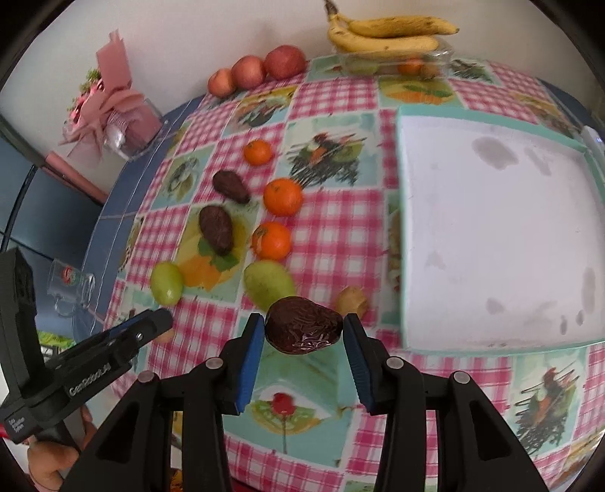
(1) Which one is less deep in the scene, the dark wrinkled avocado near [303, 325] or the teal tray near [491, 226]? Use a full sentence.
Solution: Of the dark wrinkled avocado near [303, 325] and the teal tray near [491, 226], the camera is closer to the dark wrinkled avocado.
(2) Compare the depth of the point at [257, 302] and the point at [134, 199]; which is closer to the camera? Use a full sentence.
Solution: Checking the point at [257, 302] against the point at [134, 199], the one with less depth is the point at [257, 302].
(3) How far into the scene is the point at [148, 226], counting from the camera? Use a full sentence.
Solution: Judging by eye, the point at [148, 226] is 32.3cm from the camera.
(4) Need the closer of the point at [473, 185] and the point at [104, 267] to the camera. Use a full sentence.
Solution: From the camera's viewpoint, the closer of the point at [473, 185] and the point at [104, 267] is the point at [473, 185].
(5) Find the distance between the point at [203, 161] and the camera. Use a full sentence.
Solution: The estimated depth of the point at [203, 161] from the camera is 32.4cm.
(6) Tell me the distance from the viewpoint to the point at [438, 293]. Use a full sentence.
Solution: The point at [438, 293] has a depth from the camera of 15.5cm.
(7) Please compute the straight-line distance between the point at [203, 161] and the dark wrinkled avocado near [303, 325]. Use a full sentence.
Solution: As the crow flies, the point at [203, 161] to the dark wrinkled avocado near [303, 325] is 32.5cm.
